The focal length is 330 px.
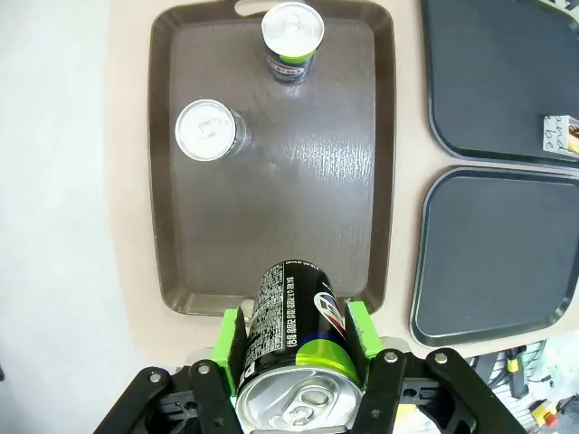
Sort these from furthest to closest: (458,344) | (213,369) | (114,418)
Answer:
(458,344)
(213,369)
(114,418)

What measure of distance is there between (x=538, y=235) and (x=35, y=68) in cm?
80.7

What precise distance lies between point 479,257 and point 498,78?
0.25 metres

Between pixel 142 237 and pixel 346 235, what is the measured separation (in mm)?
265

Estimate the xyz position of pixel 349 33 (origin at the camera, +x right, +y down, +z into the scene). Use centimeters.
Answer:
(6.3, -23.8, 33.4)

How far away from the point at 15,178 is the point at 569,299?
3.170 ft

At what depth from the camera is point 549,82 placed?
34.3cm

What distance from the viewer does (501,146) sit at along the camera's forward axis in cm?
37.2

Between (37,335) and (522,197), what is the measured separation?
85.0 centimetres

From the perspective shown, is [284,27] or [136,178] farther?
[136,178]

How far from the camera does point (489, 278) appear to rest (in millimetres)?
426

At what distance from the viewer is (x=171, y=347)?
17.73 inches

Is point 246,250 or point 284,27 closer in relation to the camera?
point 284,27

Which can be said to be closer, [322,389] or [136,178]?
[322,389]

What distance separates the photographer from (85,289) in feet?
1.39

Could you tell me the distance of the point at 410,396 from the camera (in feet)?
0.31

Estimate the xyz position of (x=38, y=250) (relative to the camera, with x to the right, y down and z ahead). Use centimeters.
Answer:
(-40.9, 2.6, 40.5)

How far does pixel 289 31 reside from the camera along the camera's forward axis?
0.761 feet

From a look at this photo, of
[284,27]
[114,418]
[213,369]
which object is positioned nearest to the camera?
[114,418]

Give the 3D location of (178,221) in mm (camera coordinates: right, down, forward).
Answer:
(-148, -15, 394)

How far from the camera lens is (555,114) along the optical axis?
0.36m

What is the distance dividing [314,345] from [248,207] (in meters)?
0.30

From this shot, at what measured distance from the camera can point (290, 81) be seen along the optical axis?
1.100ft
